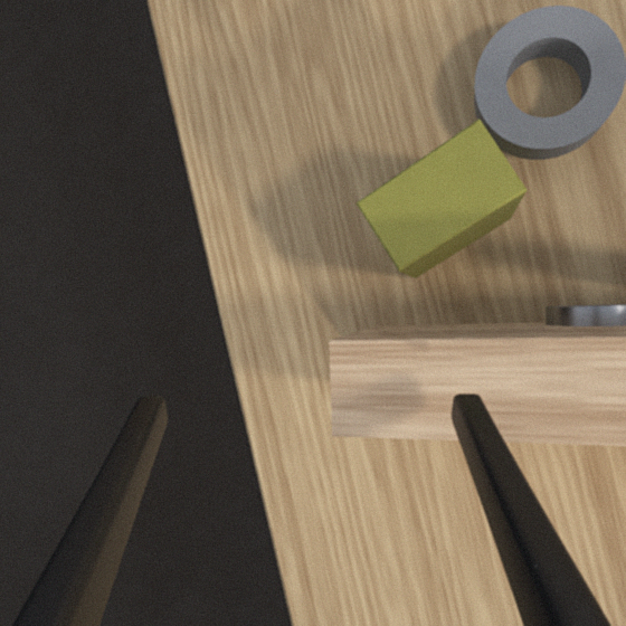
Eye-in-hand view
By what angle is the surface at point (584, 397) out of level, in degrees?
0

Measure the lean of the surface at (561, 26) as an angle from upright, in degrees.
90

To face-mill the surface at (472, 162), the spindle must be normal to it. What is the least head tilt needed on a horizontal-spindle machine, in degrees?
90

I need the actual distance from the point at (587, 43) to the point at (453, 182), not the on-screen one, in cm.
9.5

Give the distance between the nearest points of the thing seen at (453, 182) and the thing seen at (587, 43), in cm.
1.2

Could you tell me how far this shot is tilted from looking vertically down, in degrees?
15

